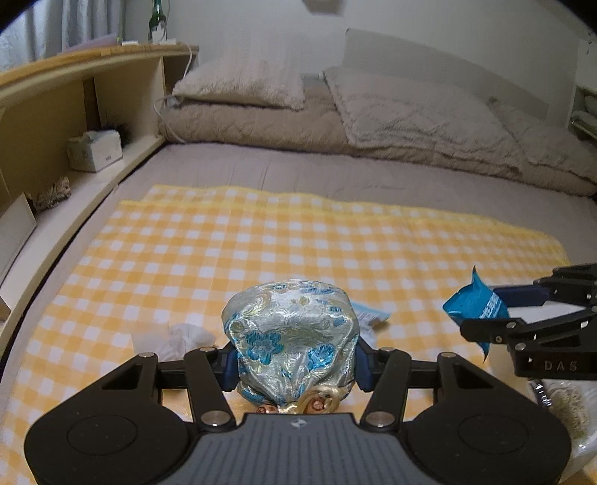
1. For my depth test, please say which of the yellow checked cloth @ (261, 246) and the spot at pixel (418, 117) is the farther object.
the spot at pixel (418, 117)
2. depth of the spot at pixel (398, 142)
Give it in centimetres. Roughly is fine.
71 cm
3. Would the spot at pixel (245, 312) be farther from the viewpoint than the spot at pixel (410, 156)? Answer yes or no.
no
